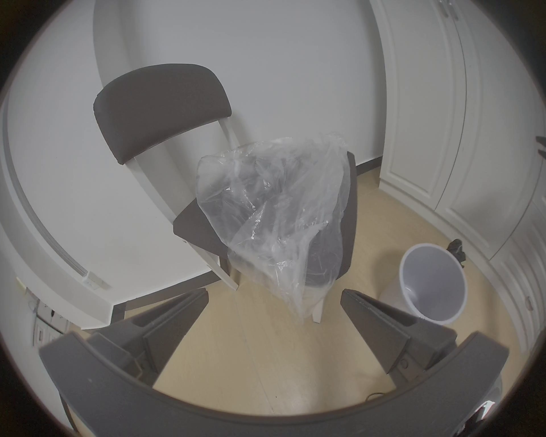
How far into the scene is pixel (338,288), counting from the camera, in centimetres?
50.8cm
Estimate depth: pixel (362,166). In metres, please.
0.967m
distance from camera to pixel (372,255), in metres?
0.564m
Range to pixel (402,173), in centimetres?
62.5cm
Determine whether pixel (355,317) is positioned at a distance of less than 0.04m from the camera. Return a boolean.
false
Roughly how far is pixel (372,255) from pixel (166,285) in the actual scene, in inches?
37.8in
